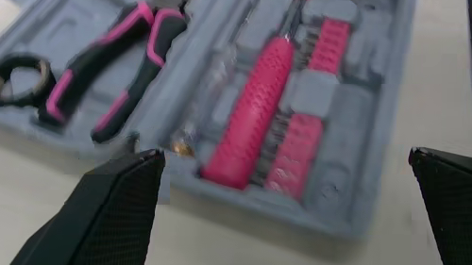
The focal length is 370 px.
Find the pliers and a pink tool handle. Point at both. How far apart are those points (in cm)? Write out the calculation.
Pliers: pixel (160, 18), depth ≈ 23.8 cm
Pink tool handle: pixel (229, 167), depth ≈ 17.6 cm
Difference across the image ≈ 10.3 cm
Depth difference = 23.8 − 17.6 = 6.2 cm
Distance = √(difference across the image² + depth difference²) = √(10.3² + 6.2²) = 12.0 cm
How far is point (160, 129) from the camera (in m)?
0.193
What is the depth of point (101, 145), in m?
0.191
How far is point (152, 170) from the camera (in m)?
0.094
